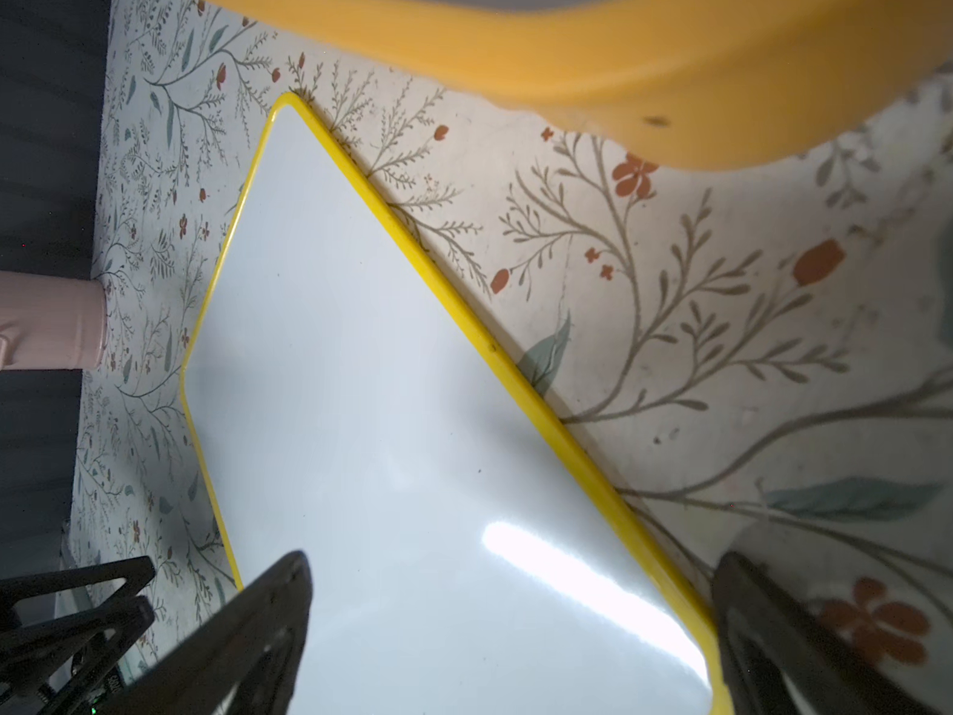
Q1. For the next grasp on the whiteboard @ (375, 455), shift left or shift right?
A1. left

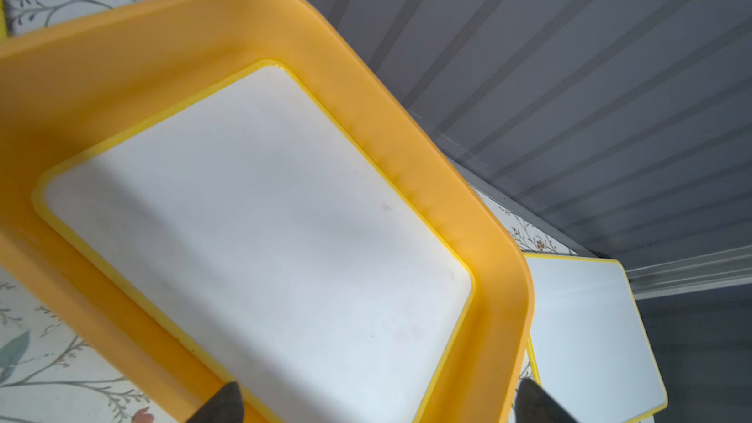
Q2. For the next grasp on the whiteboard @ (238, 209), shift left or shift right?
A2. left

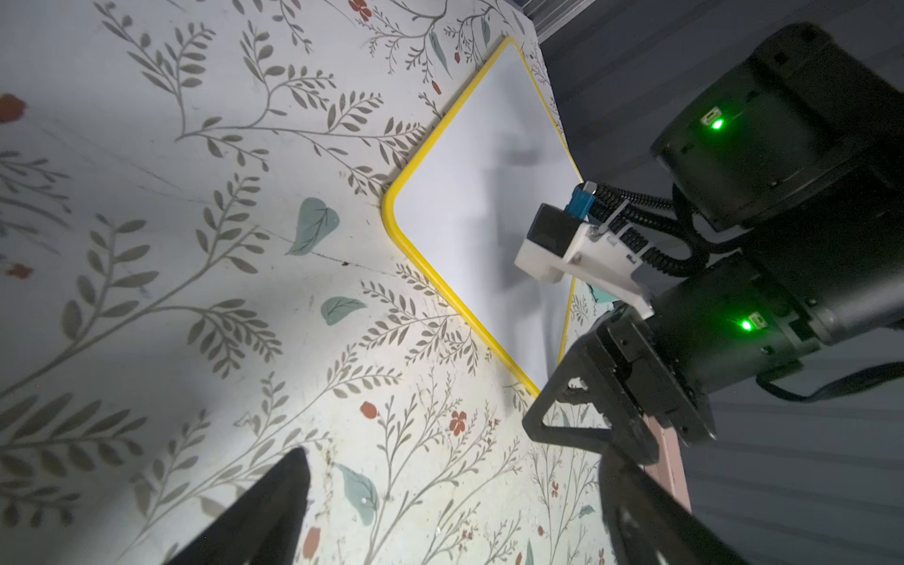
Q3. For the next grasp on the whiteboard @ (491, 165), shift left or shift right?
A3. right

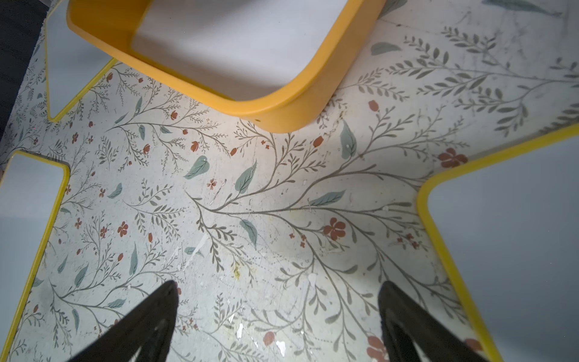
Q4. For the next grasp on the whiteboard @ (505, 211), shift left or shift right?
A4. right

